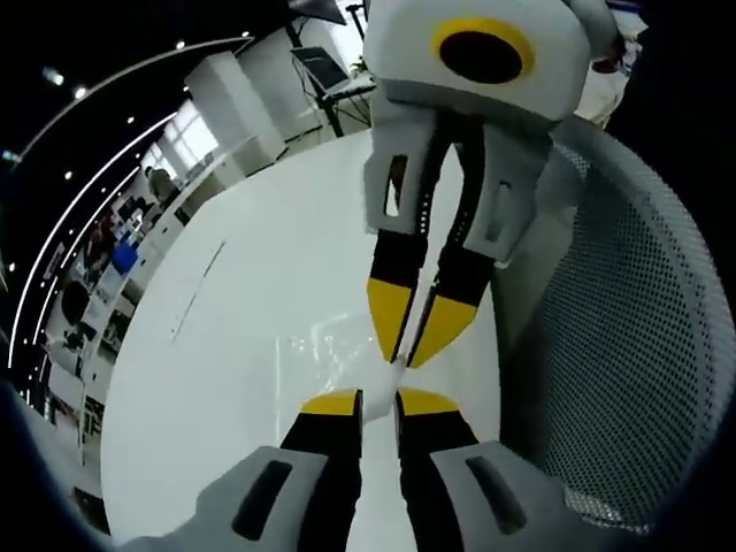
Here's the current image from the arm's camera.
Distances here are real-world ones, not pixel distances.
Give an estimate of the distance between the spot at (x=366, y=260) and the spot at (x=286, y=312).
128mm
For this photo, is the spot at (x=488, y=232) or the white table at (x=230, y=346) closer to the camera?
The spot at (x=488, y=232)
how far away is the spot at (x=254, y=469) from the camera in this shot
41mm
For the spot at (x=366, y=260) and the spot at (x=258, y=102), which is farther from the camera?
The spot at (x=258, y=102)
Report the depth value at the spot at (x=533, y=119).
63mm
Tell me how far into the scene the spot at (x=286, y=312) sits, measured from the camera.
313mm
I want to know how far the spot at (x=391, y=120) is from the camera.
92mm
